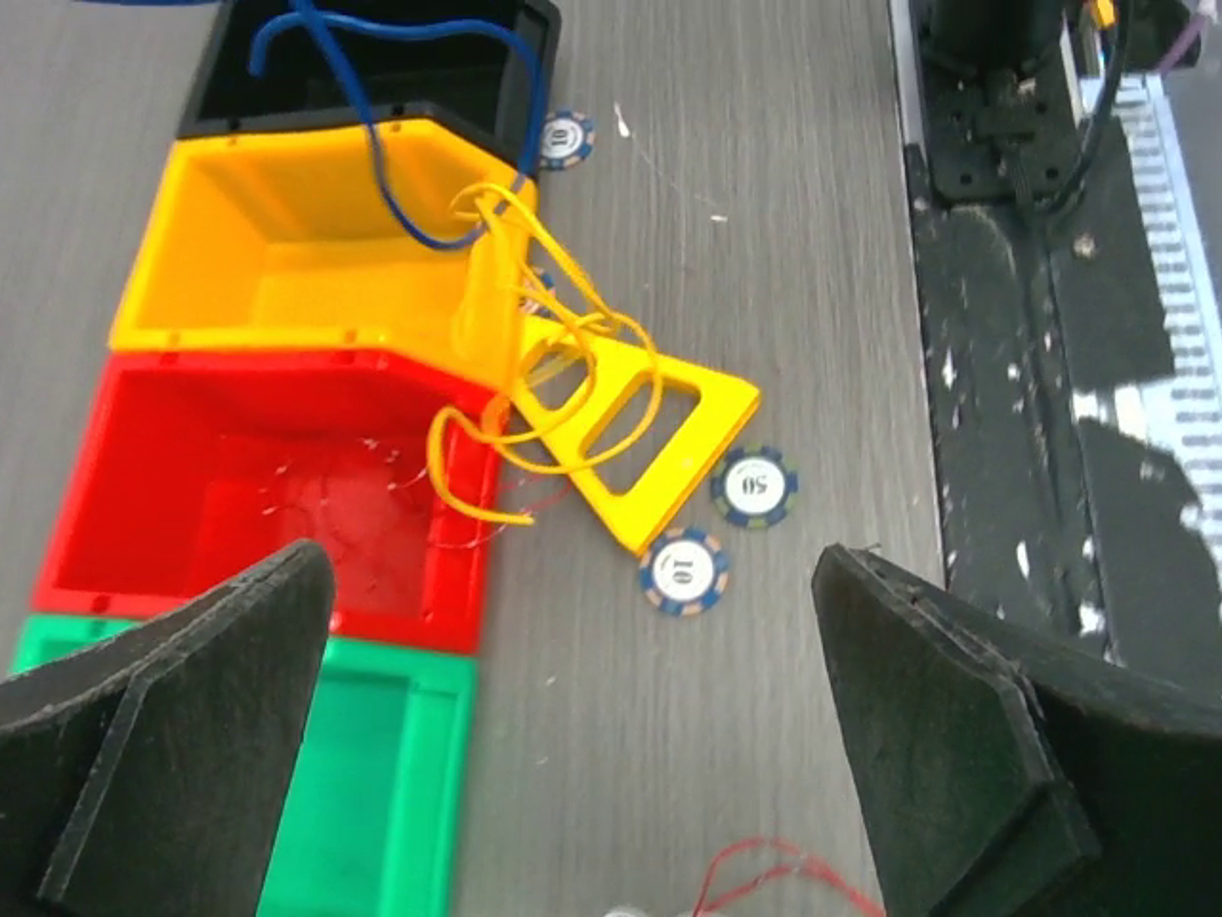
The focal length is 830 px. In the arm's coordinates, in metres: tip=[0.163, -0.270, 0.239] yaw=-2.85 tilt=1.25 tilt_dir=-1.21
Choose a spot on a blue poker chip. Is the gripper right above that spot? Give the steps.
Blue poker chip: pixel (682, 562)
Where the gripper would land: (698, 688)
Offset right in the picture ≈ -0.004 m
Offset up in the picture ≈ 0.056 m
Picture right, in the arm's axes = (cos(yaw), sin(yaw)) = (cos(-2.85), sin(-2.85)) = (-0.958, -0.287)
Picture up, in the arm's axes = (-sin(yaw), cos(yaw)) = (0.287, -0.958)
Move = offset right × picture right + offset up × picture up = -0.004 × (-0.958, -0.287) + 0.056 × (0.287, -0.958) = (0.020, -0.052) m
Target = tip + move = (0.163, -0.270) + (0.020, -0.052) = (0.183, -0.322) m
Distance to move = √(0.020² + (-0.052)²) = 0.056 m
Lined up (within 0.02 m)? 0.056 ≥ 0.02, so no
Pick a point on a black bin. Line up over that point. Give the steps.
Black bin: pixel (451, 81)
Where the gripper would land: (698, 688)
Offset right in the picture ≈ -0.132 m
Offset up in the picture ≈ 0.360 m
Picture right, in the arm's axes = (cos(yaw), sin(yaw)) = (cos(-2.85), sin(-2.85)) = (-0.958, -0.287)
Picture up, in the arm's axes = (-sin(yaw), cos(yaw)) = (0.287, -0.958)
Move = offset right × picture right + offset up × picture up = -0.132 × (-0.958, -0.287) + 0.360 × (0.287, -0.958) = (0.230, -0.307) m
Target = tip + move = (0.163, -0.270) + (0.230, -0.307) = (0.393, -0.577) m
Distance to move = √(0.230² + (-0.307)²) = 0.384 m
Lined up before the move (within 0.02 m)? 0.384 ≥ 0.02, so no
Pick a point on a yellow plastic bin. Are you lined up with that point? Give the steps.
Yellow plastic bin: pixel (283, 266)
Where the gripper would land: (698, 688)
Offset right in the picture ≈ -0.227 m
Offset up in the picture ≈ 0.239 m
Picture right, in the arm's axes = (cos(yaw), sin(yaw)) = (cos(-2.85), sin(-2.85)) = (-0.958, -0.287)
Picture up, in the arm's axes = (-sin(yaw), cos(yaw)) = (0.287, -0.958)
Move = offset right × picture right + offset up × picture up = -0.227 × (-0.958, -0.287) + 0.239 × (0.287, -0.958) = (0.286, -0.164) m
Target = tip + move = (0.163, -0.270) + (0.286, -0.164) = (0.449, -0.434) m
Distance to move = √(0.286² + (-0.164)²) = 0.330 m
Lined up (within 0.02 m)? 0.330 ≥ 0.02, so no
